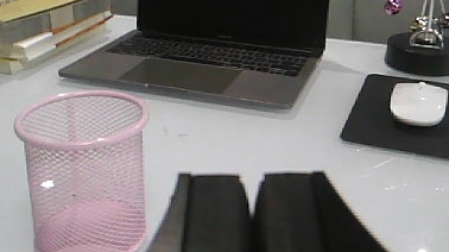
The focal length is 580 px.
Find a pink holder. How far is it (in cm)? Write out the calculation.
Position in the image: (88, 144)
Edge pixels: (29, 180), (143, 180)
Size in the image = 143 - 29 = 114 px
Real size ≈ 7.6 cm
Depth = focal length × real size / size in the image = 580 × 7.6 / 114 = 38.7 cm
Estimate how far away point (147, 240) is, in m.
0.44
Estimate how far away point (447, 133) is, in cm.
61.0
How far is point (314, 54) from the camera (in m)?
0.82
